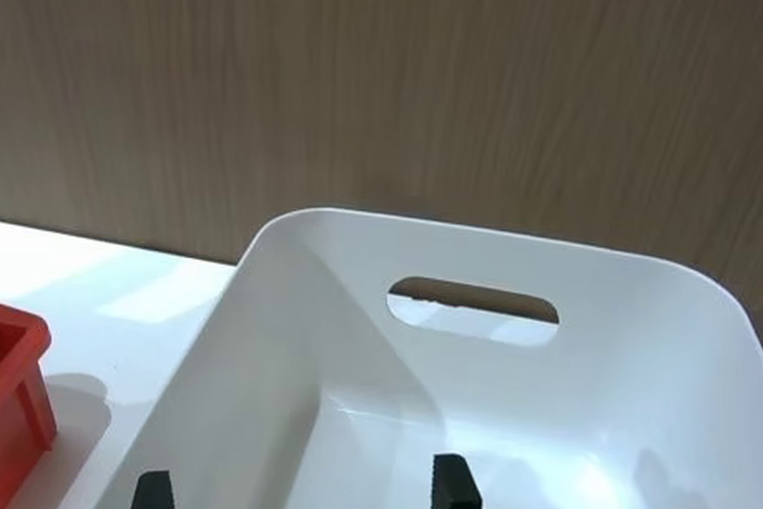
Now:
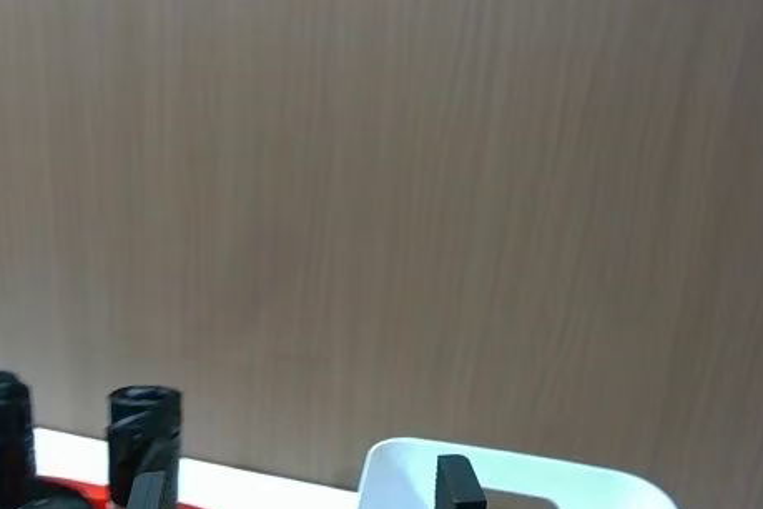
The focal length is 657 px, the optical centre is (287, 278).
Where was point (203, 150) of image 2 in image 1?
out of view
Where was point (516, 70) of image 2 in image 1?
out of view
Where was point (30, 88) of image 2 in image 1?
out of view
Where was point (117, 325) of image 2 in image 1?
out of view
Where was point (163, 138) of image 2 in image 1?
out of view
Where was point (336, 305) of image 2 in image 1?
[237, 4]
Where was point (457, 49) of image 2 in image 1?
out of view
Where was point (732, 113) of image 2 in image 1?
out of view
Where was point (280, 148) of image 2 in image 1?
out of view
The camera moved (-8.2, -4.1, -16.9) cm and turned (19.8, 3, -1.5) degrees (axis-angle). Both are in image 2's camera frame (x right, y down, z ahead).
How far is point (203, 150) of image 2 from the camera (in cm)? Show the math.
Same point in image 1: out of view, so can't triangulate
Depth: about 52.7 cm
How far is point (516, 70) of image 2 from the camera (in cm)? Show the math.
Same point in image 1: out of view, so can't triangulate
Depth: about 43.9 cm
